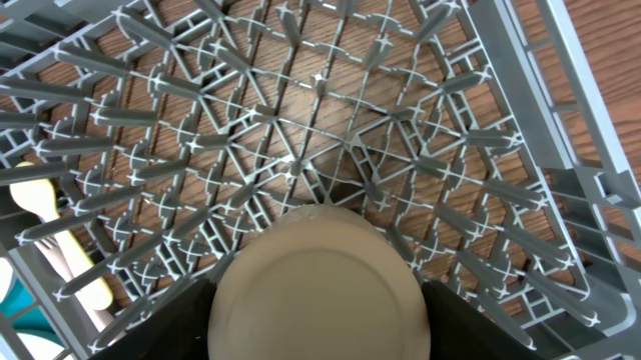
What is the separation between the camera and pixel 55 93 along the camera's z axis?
0.29 metres

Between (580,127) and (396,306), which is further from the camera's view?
(580,127)

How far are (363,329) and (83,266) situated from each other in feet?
1.07

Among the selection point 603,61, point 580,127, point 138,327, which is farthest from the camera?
point 603,61

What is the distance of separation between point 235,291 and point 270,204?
25.0 centimetres

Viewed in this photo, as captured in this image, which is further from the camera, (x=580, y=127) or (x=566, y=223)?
(x=566, y=223)

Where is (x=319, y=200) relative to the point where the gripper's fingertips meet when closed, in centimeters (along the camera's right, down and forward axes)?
(0.3, -1.3, 23.6)

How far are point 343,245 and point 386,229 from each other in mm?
256

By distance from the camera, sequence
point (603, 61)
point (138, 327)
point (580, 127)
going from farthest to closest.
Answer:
point (603, 61), point (580, 127), point (138, 327)

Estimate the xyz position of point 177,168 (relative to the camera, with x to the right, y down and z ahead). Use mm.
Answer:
(-136, -10, 315)

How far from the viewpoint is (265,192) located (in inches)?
12.88

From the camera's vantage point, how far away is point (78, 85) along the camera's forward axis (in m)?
0.32

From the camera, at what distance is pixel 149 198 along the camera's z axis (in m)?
0.32

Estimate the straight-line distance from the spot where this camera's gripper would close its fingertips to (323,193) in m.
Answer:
0.23

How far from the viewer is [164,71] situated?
1.019ft

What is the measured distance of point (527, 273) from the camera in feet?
1.06

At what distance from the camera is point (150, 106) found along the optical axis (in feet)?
1.05

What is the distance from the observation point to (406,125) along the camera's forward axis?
12.64 inches

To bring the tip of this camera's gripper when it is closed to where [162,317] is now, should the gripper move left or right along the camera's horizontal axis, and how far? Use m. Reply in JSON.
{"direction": "left", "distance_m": 0.033}

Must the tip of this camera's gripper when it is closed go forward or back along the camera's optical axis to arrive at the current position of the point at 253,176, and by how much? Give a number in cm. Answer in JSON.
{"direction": "forward", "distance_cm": 22.9}

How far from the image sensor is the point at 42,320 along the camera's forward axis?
342 mm

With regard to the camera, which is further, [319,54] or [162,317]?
[319,54]

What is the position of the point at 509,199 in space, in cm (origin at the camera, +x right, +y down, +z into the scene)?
(17.4, 1.9, 29.2)

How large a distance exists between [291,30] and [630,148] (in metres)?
0.36

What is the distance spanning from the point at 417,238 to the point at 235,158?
0.655 ft

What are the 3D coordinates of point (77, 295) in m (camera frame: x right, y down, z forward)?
(-0.231, 0.113, 0.310)
